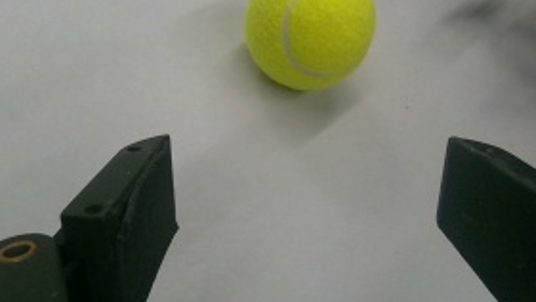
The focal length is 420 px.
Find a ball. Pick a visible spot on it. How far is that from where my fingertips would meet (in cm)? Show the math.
Where the fingertips would meet: pixel (302, 166), depth ~ 11.2 cm
Ball: pixel (311, 21), depth ~ 18.4 cm
Forward = object depth - fingertip depth = 18.4 - 11.2 = 7.2 cm
Right of the fingertips ~ 1.1 cm
Down from the fingertips ~ -6.3 cm
Total distance = sqrt(forward**2 + right**2 + down**2) = sqrt(7.2**2 + 1.1**2 + (-6.3)**2) = 9.6 cm
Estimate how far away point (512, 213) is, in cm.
8.1
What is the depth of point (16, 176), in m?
0.166
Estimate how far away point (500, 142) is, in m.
0.269
